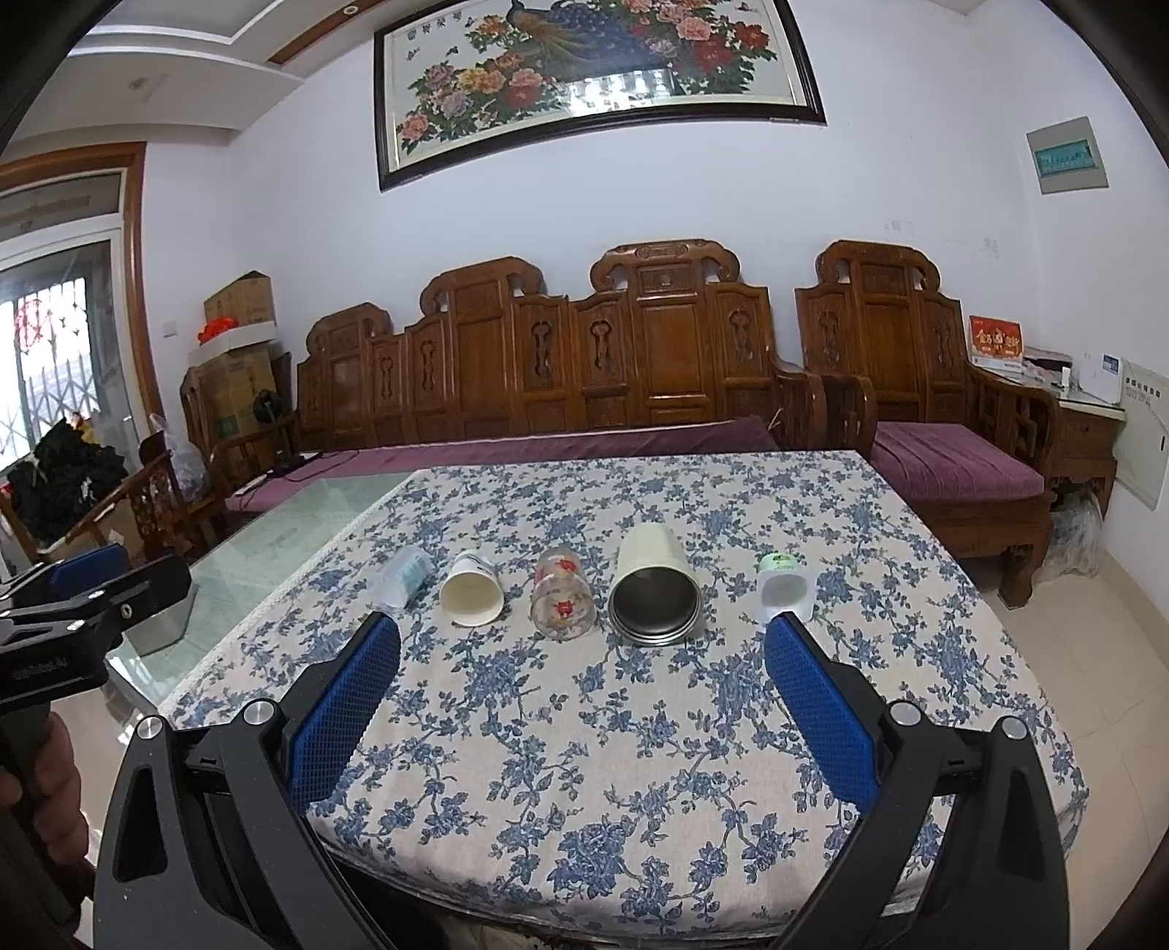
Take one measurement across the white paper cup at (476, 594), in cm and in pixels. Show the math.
True size ≈ 7.5 cm
Edge pixels: (444, 577), (503, 609)
Size in the image = √((503 - 444)² + (609 - 577)²) = 67 px
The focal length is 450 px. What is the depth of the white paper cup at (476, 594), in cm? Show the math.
Distance from the camera = focal length × true size / size in the image = 450 × 7.5 / 67 = 50.4 cm
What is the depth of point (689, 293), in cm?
141.5
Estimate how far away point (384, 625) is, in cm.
10.4
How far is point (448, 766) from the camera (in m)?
0.313
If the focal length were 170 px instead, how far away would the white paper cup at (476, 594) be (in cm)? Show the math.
Distance from the camera = focal length × true size / size in the image = 170 × 7.5 / 67 = 19.0 cm
